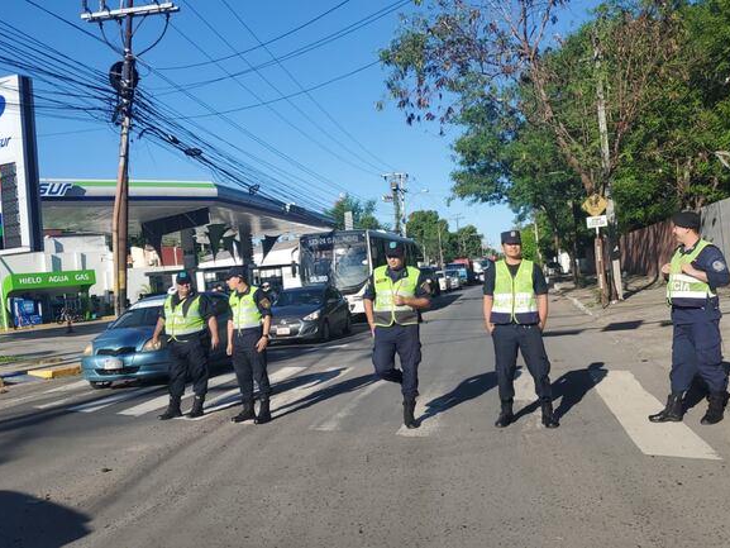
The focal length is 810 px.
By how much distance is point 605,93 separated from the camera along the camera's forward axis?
22341mm

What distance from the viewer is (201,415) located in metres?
9.23

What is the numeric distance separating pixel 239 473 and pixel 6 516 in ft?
5.53

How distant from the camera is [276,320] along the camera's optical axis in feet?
62.5

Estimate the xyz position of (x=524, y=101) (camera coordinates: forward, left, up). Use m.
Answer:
(22.62, -4.49, 4.84)

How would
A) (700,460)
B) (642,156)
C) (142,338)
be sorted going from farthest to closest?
(642,156) → (142,338) → (700,460)

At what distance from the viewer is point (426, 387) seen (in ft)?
34.0

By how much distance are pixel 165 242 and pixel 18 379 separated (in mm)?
48900

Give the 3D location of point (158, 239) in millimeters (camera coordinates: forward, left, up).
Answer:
(41780, 10616, 1761)

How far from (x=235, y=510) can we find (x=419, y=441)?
2.28 meters

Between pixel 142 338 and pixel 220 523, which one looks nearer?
pixel 220 523

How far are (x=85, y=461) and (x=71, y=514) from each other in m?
1.72

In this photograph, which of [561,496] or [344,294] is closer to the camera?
[561,496]

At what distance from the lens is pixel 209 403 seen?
10236 mm

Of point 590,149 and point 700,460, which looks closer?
point 700,460

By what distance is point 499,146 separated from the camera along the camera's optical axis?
33.3m

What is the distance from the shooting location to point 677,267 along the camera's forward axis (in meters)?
7.14

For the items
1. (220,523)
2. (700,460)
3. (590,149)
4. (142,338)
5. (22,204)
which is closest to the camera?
(220,523)

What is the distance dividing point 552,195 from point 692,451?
28.9 m

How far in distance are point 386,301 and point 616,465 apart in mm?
2660

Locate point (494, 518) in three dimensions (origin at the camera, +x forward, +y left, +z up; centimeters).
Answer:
(497, -80, -151)

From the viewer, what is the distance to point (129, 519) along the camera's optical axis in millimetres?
5344

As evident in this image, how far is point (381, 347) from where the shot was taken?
7791mm
